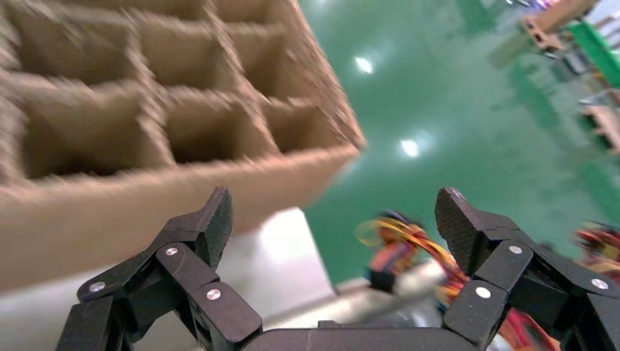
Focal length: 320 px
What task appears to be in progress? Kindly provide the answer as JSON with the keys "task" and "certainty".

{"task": "possibly handling wire bundles near a compartmented cardboard box", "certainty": "low"}

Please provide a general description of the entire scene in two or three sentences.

A black two-fingered gripper extends into the view from the bottom, near a brown cardboard box divided into compartments that rests on a white surface. Bundles of multicoloured wires appear beyond the gripper and towards the right edge. The floor is glossy green and reflects bright lights, and some blurred items are visible in the upper right corner.

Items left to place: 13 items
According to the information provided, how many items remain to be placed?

13 items

Report the depth value at the brown cardboard carton at pixel [146, 110]. Round it.

around 27 centimetres

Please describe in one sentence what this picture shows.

The picture shows a black gripper in the foreground, with a divided cardboard box on a white surface and a bundle of coloured wires beyond it, above a shiny green floor.

Find the depth of pixel [125, 24]. Round it.

around 27 centimetres

